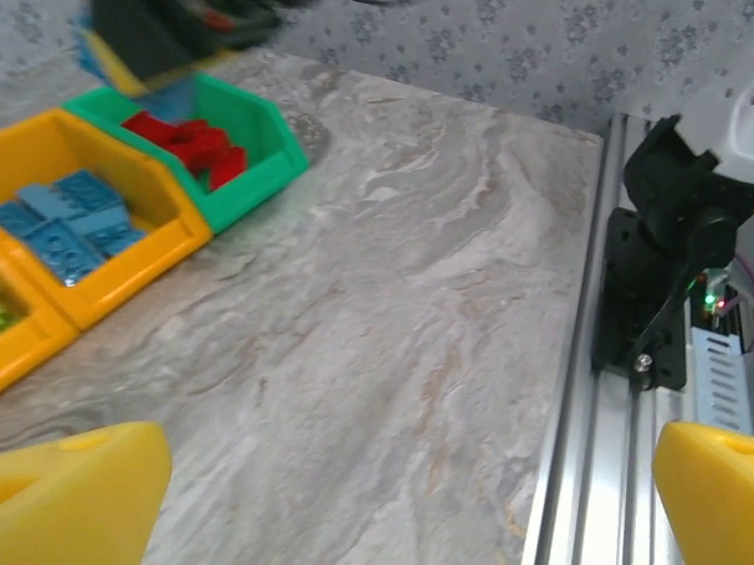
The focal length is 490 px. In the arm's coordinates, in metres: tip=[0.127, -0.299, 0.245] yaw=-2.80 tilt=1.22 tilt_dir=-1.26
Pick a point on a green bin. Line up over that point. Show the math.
Green bin: at (252, 121)
Going straight down, the gripper lands: below the picture
Gap right in the picture ≈ -0.139 m
Gap up in the picture ≈ 0.387 m
Picture right, in the arm's axes = (cos(yaw), sin(yaw)) = (cos(-2.80), sin(-2.80)) = (-0.942, -0.335)
Picture up, in the arm's axes = (-sin(yaw), cos(yaw)) = (0.335, -0.942)
Move = gap right × picture right + gap up × picture up = -0.139 × (-0.942, -0.335) + 0.387 × (0.335, -0.942) = (0.261, -0.318) m
New position = tip + move = (0.127, -0.299) + (0.261, -0.318) = (0.388, -0.617) m
Distance to move = √(0.261² + (-0.318)²) = 0.411 m
Lined up before the move (within 0.02 m)? 0.411 ≥ 0.02, so no
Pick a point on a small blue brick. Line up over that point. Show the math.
Small blue brick: at (70, 257)
Going straight down, the gripper lands: below the picture
Gap right in the picture ≈ -0.243 m
Gap up in the picture ≈ 0.218 m
Picture right, in the arm's axes = (cos(yaw), sin(yaw)) = (cos(-2.80), sin(-2.80)) = (-0.942, -0.335)
Picture up, in the arm's axes = (-sin(yaw), cos(yaw)) = (0.335, -0.942)
Move = gap right × picture right + gap up × picture up = -0.243 × (-0.942, -0.335) + 0.218 × (0.335, -0.942) = (0.302, -0.124) m
New position = tip + move = (0.127, -0.299) + (0.302, -0.124) = (0.429, -0.423) m
Distance to move = √(0.302² + (-0.124)²) = 0.326 m
Lined up before the move (within 0.02 m)? 0.326 ≥ 0.02, so no
